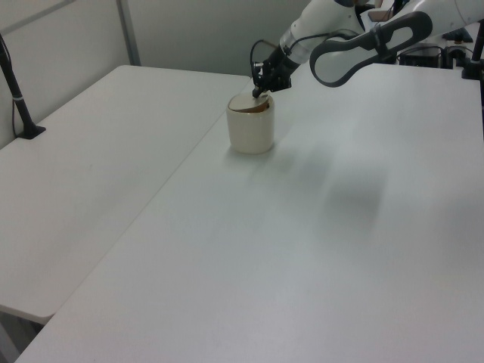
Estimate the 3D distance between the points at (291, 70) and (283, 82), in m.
0.08
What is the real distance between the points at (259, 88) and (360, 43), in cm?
35.9
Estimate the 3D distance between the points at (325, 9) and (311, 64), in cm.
12.0
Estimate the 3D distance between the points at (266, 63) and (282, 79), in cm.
6.6
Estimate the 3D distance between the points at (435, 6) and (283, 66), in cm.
37.6
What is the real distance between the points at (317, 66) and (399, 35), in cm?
17.6
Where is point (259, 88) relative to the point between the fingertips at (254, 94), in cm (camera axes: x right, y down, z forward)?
1.3, -0.8, -3.4
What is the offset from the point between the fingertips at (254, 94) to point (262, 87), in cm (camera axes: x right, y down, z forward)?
2.1, -1.1, -4.0
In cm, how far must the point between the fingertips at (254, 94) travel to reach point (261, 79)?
5.2
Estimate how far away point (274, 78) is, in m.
1.21
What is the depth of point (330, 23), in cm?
102.1
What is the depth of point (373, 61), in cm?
95.3
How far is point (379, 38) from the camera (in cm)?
92.2
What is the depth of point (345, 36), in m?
1.01
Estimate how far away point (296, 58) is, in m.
1.11
